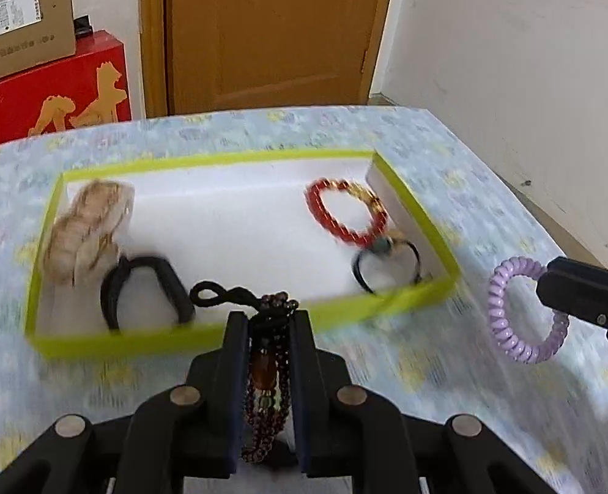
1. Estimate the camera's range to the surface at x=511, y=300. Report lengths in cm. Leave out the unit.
27.7
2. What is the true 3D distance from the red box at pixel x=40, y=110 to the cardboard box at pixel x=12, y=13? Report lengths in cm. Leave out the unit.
21.5
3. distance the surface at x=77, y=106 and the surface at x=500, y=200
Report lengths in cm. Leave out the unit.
76.3
